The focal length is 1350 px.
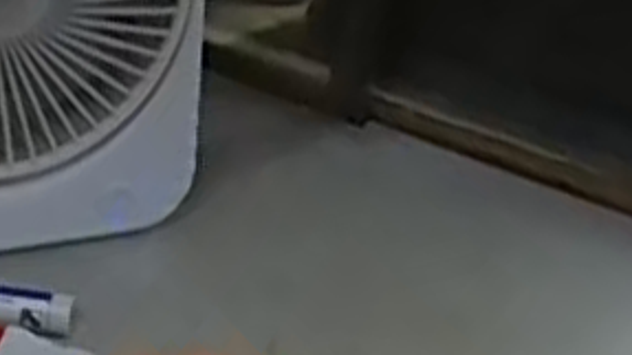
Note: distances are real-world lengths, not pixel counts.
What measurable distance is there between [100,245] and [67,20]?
10.6cm

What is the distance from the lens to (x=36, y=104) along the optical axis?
56.9cm

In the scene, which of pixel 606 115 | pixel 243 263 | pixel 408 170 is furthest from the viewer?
pixel 606 115

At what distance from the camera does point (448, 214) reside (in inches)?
27.75

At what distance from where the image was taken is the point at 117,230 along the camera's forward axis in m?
0.612

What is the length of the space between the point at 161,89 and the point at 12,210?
8.5cm

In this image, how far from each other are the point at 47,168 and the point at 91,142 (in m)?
0.023

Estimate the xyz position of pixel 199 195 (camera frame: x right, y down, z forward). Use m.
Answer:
(-0.056, 0.009, 0.647)

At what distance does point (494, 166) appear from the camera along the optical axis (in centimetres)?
77.1

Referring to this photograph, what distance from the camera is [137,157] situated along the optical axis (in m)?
0.605

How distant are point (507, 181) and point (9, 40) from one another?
0.299m

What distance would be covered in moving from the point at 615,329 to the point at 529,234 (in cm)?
6.1

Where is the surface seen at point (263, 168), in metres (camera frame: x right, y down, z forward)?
(-0.027, -0.005, 0.699)

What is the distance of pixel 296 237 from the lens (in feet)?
2.155

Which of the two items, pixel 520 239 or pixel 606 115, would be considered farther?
pixel 606 115

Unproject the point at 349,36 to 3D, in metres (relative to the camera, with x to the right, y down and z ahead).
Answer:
(0.019, -0.081, 0.776)

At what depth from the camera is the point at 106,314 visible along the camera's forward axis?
1.867 feet

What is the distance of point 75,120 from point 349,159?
0.197 m

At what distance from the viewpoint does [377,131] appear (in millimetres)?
763

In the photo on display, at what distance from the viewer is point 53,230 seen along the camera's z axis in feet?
1.945

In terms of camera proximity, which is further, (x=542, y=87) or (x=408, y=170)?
(x=542, y=87)

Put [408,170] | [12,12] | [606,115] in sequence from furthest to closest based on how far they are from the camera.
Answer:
[606,115]
[408,170]
[12,12]
